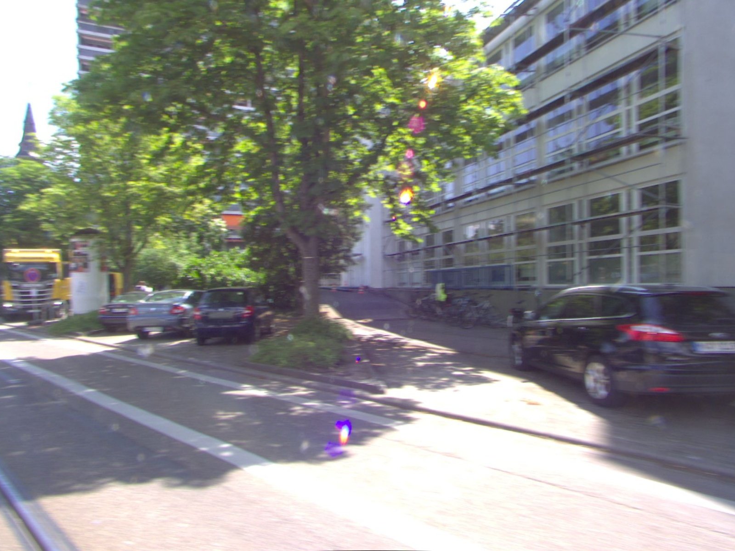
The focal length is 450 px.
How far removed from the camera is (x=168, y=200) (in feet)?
73.2

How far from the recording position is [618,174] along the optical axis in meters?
13.7

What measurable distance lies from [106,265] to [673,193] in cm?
2445

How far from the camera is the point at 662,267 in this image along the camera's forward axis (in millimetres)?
11263

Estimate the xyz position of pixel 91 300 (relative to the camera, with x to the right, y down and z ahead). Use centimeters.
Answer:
(-1341, 118, 2203)

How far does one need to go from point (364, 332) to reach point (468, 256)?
8837mm

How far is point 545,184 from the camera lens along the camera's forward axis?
54.4 feet

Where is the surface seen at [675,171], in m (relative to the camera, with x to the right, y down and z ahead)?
(8.30, -2.68, 12.12)

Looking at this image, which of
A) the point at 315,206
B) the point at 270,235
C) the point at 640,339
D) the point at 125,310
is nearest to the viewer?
the point at 640,339

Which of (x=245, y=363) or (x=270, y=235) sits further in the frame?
(x=270, y=235)

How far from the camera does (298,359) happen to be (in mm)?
8044

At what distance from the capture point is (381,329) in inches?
598

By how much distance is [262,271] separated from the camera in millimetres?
19392

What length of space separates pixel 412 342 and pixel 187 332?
690 cm

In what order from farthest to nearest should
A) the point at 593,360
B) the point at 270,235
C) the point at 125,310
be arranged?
the point at 270,235 > the point at 125,310 > the point at 593,360

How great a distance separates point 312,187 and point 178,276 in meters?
16.0

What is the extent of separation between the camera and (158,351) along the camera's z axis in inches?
430

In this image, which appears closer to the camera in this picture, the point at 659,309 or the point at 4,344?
the point at 659,309

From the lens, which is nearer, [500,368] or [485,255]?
[500,368]

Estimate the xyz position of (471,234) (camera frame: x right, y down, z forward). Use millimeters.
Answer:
(5046, -1895, 21912)

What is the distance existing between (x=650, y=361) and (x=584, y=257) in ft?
36.1

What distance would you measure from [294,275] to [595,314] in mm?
16526

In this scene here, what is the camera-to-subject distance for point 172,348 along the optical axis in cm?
1147
